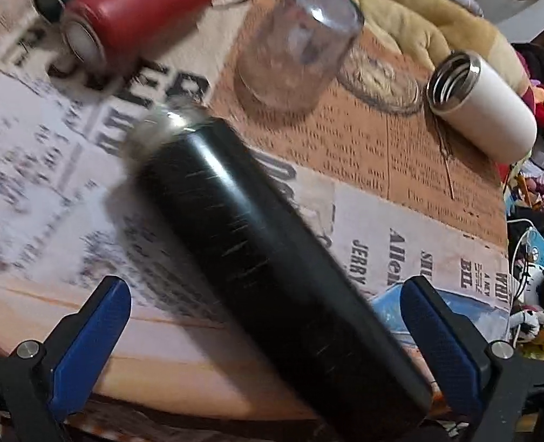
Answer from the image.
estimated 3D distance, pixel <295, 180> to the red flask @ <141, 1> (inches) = 6.2
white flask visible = Y.
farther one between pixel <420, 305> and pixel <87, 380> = pixel <420, 305>
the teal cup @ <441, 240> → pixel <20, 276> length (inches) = Not visible.
